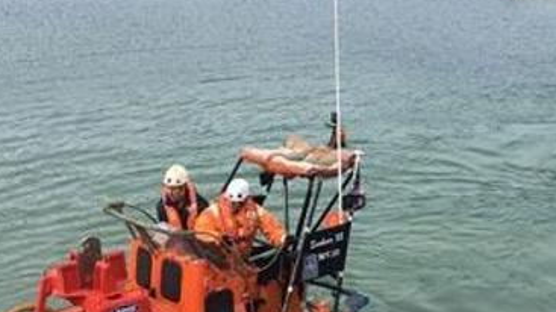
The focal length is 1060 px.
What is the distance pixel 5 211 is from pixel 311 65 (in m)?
12.4

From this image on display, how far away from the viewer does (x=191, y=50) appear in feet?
99.6

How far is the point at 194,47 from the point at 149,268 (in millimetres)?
20444

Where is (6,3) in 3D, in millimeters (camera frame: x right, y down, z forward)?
(-9658, -5459, 39930)

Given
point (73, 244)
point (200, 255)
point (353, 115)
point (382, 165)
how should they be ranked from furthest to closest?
point (353, 115)
point (382, 165)
point (73, 244)
point (200, 255)

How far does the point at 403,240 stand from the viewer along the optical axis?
51.4 ft

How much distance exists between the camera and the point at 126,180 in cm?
1859

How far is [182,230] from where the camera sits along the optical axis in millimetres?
10555

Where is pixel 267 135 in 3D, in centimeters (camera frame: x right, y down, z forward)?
(-20, -41, 2131)

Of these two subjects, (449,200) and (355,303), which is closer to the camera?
(355,303)

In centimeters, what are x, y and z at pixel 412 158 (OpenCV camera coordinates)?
(252, 4, 1971)

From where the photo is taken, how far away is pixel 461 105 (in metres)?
23.6

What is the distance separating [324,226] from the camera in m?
11.5

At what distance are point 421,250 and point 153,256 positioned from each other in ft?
18.3

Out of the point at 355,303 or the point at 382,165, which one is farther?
the point at 382,165

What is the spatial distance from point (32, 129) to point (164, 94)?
386cm

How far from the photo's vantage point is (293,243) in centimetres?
1112

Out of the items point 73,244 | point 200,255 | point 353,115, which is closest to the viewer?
point 200,255

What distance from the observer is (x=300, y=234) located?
11.2 metres

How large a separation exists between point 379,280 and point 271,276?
10.7 ft

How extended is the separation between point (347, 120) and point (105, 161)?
18.5 feet

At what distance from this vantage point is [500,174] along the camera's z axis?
18352mm
